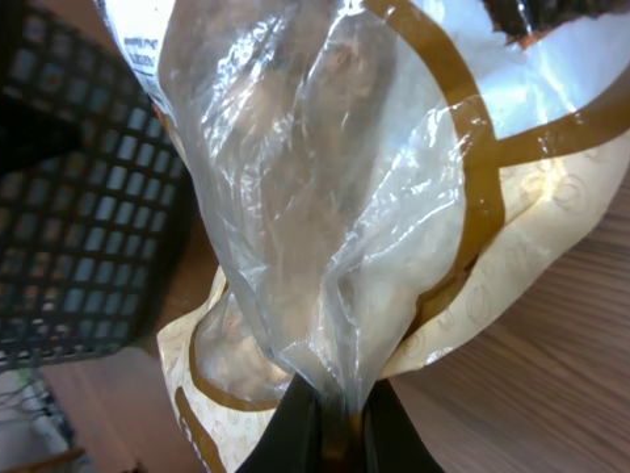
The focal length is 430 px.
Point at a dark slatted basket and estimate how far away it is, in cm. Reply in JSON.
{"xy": [62, 230], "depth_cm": 44.5}
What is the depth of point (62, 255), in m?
0.451
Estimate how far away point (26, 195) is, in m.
0.410
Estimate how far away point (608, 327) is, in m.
0.291
